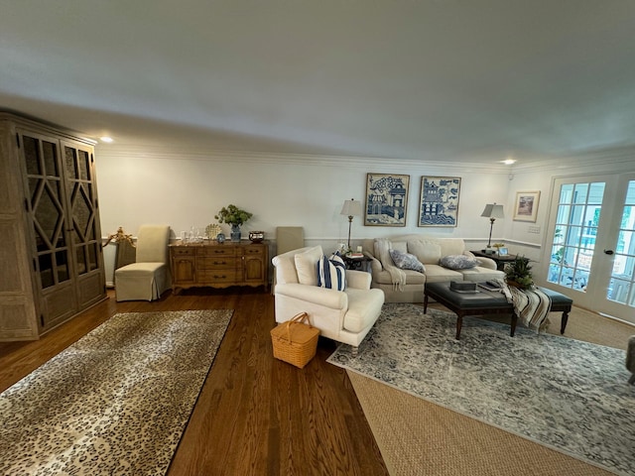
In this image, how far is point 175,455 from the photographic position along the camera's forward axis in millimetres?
1532

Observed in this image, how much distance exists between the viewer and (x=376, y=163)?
4656mm

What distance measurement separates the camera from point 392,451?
159cm

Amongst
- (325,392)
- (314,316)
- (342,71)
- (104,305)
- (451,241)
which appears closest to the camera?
(342,71)

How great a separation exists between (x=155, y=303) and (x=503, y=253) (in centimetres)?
583

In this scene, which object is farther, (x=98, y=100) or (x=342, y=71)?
(x=98, y=100)

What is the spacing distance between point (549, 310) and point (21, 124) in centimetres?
592

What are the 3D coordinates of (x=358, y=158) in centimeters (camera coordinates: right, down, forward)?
(74, -143, 456)

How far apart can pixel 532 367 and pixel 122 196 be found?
230 inches

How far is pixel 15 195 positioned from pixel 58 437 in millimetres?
2327

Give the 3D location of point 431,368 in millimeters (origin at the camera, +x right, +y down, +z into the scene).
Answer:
(1063, 1220, 2389)

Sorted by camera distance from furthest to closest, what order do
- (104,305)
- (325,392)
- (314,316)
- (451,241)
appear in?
(451,241) → (104,305) → (314,316) → (325,392)

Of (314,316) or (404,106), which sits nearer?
(404,106)

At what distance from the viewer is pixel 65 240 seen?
3.10m

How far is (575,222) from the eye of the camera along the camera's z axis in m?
4.05

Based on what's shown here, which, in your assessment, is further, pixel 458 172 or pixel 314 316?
pixel 458 172

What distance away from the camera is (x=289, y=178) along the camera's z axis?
4.51m

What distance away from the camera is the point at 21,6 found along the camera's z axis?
1.09 metres

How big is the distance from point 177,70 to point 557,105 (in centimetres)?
281

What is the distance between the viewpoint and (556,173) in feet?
14.2

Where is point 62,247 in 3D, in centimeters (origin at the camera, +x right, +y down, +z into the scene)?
(-305, 11, 304)

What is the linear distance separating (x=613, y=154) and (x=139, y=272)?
688 centimetres

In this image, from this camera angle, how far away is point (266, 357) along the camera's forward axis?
8.21 feet
